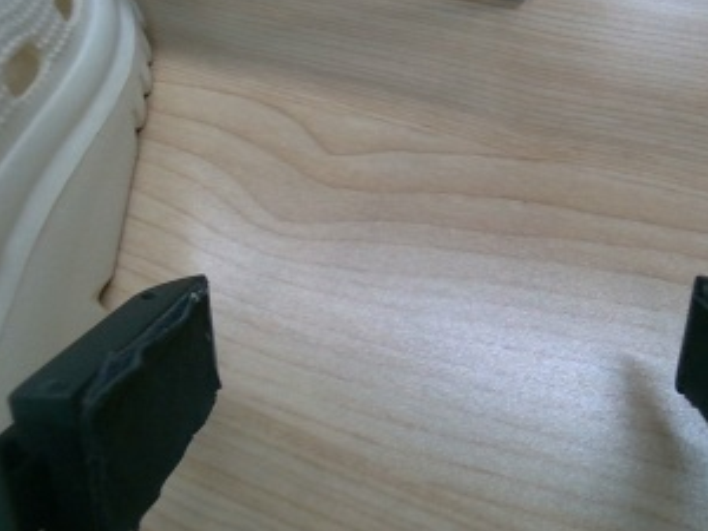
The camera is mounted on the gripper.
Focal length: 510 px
1. Give an estimate of the distance between the point at 31,315 and the point at 60,48. Use centimetres. A rough figure will do.
about 8 cm
2. Quick sanity check: the point at 248,437 more than 6.4 cm out from the camera?
yep
3. Measure the point at 584,27 to the point at 206,392, straight line. Use centimetres. A rough figure will do.
about 15 cm
4. Tell which is farther away: the point at 31,315 or the point at 206,392.
the point at 31,315
5. Need depth of the point at 586,404 from the camera. Use centimetres. A rough figure will do.
about 11 cm
6. Estimate how far from the lens the point at 659,470 is. Use centimetres. A rough figure will do.
about 10 cm
7. Checking: how far is the point at 60,48 from my camera right now? Use centimetres. A rough figure will do.
about 14 cm
